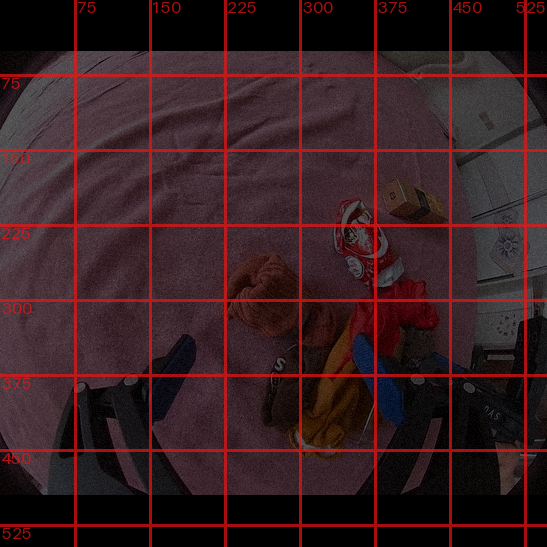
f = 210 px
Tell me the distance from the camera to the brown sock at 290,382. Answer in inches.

5.2

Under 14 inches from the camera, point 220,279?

yes

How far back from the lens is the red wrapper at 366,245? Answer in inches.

7.2

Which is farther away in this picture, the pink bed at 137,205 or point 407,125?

point 407,125

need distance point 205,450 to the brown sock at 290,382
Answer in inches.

4.0

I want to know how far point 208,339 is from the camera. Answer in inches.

5.8

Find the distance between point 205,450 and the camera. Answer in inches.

5.0

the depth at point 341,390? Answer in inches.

5.2

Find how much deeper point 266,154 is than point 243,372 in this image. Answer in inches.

1.5

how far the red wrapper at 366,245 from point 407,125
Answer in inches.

19.0

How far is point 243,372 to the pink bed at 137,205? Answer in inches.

6.5

